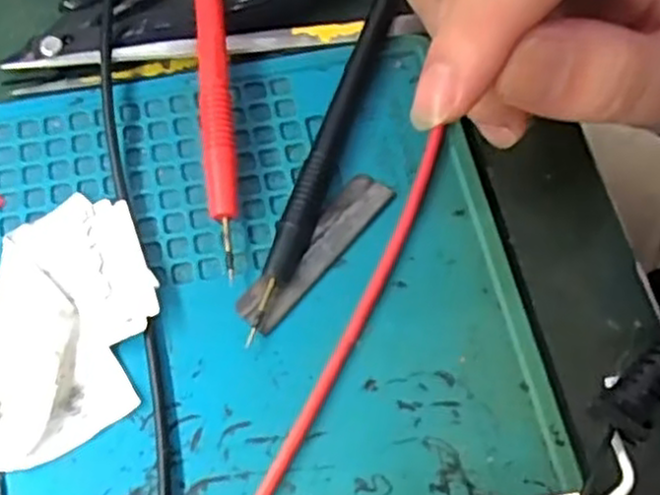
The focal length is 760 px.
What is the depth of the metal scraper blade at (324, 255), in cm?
21.6
